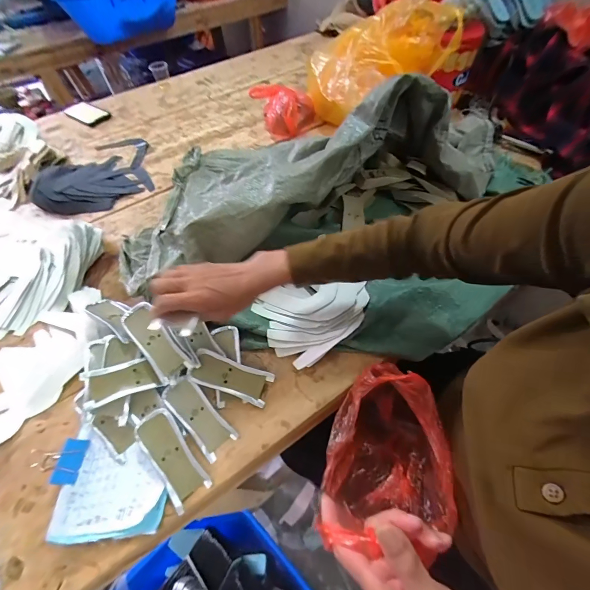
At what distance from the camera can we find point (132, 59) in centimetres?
208.6

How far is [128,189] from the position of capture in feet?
2.352

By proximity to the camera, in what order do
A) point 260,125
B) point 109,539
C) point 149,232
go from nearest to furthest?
point 109,539, point 149,232, point 260,125

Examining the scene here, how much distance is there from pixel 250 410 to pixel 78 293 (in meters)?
0.374

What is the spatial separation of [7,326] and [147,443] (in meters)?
0.359

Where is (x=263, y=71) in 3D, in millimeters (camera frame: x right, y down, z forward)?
(-110, -780, 1043)

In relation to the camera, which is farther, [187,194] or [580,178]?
[187,194]

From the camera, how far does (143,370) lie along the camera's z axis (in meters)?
0.424

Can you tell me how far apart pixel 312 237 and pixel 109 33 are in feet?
4.828

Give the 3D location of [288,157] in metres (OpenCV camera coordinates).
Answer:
(-0.012, -0.253, 0.553)

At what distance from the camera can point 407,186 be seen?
61.0 cm

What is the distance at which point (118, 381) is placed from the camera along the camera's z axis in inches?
15.96

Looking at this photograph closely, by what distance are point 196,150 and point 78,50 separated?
3.893ft

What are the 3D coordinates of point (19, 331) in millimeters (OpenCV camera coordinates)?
(-471, 62, 512)

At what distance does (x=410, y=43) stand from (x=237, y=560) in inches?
50.43

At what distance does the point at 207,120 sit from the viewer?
0.891 metres

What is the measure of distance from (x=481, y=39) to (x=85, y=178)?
1.018 m

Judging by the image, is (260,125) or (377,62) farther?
(260,125)

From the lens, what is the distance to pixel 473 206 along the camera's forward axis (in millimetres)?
316

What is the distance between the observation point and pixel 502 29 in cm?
74.7

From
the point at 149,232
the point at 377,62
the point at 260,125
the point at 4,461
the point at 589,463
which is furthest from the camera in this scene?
the point at 260,125

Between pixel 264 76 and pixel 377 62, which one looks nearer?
pixel 377 62

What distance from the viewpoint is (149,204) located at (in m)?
0.677
